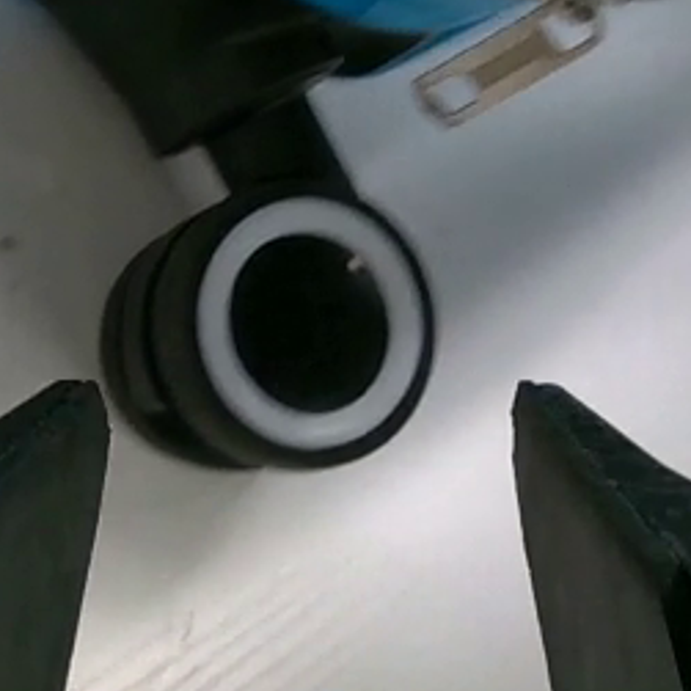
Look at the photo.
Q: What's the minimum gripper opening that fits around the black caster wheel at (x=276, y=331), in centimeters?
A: 6.8 centimeters or so.
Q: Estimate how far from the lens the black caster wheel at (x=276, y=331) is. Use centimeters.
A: About 21.3 centimeters.
